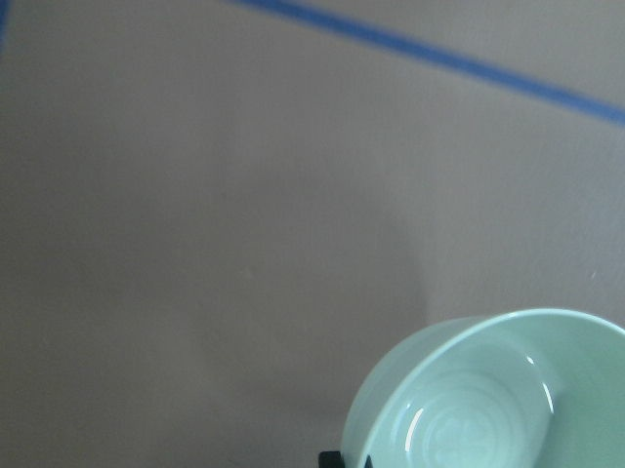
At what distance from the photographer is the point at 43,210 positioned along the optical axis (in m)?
0.245

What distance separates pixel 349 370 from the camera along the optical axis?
0.892 ft

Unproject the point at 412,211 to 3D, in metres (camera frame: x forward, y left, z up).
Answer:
(0.284, -0.062, 0.016)

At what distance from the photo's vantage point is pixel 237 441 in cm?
25.8

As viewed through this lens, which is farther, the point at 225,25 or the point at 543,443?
the point at 225,25

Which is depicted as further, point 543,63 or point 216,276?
point 543,63

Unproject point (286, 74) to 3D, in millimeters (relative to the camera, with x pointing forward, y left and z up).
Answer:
(273, 16, 97)

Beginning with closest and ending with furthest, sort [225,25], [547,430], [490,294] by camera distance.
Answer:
[547,430] < [225,25] < [490,294]

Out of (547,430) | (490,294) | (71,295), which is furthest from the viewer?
(490,294)

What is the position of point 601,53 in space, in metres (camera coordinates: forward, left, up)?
(0.314, -0.200, 0.128)

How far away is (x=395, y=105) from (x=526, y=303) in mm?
154

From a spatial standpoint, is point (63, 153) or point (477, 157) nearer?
point (63, 153)

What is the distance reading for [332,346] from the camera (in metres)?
0.271

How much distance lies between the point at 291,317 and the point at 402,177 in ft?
0.361

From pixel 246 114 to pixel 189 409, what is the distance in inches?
6.76

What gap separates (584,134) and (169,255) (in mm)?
283

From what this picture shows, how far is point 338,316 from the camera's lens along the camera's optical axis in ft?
0.893

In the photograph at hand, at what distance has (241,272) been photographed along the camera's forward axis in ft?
0.862

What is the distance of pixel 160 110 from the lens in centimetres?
25.8

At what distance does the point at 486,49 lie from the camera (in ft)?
0.977

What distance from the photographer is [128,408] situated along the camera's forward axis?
9.77 inches

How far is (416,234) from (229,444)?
0.542 feet

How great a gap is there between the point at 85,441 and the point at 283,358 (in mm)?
114
